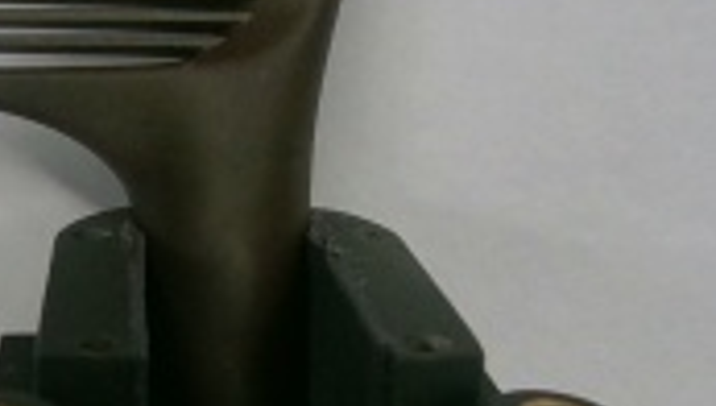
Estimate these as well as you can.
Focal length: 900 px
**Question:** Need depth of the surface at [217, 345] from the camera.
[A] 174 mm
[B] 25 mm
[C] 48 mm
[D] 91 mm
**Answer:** D

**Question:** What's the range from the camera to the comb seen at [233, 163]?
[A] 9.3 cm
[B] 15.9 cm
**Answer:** A

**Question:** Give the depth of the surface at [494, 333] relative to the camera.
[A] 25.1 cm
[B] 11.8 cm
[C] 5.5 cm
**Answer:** B

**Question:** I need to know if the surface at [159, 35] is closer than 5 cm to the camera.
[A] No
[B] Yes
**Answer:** A

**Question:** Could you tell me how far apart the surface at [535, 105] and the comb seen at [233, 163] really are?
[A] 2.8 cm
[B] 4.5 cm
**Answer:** B

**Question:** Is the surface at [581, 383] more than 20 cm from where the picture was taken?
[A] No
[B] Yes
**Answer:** A

